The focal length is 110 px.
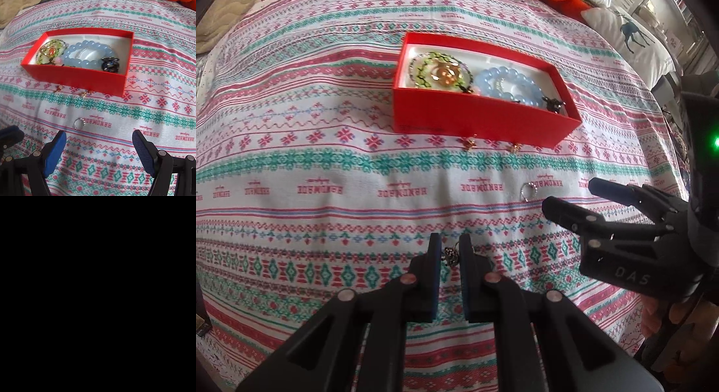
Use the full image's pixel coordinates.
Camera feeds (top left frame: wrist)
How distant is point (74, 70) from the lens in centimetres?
12.8

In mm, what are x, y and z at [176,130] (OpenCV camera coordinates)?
(119, 48, 125)

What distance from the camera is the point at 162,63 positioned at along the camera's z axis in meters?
0.165

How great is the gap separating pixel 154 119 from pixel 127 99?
5.1 centimetres

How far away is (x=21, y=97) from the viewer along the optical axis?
0.181 meters

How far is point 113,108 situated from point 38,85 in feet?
0.498

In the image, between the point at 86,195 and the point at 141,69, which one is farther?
the point at 141,69

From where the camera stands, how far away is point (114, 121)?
0.143 metres

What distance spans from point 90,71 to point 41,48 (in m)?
0.134

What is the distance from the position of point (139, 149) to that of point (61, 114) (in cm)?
12.2

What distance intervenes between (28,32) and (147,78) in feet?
1.241

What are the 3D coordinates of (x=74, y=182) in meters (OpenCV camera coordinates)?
(-0.032, 0.113, 0.109)

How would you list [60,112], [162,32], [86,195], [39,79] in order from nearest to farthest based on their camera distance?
[86,195]
[60,112]
[39,79]
[162,32]

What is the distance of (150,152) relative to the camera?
6.9 centimetres

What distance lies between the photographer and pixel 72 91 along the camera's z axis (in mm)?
173

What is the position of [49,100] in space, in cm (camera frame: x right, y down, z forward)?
(-8.2, 0.4, 17.1)

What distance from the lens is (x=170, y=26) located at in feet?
0.690

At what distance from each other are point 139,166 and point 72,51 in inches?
7.89

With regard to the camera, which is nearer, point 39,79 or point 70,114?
point 70,114

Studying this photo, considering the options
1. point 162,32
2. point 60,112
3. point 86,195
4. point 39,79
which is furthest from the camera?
point 162,32

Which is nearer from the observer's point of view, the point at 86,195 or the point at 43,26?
the point at 86,195

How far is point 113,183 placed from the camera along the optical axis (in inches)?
4.14

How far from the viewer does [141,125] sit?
0.136m
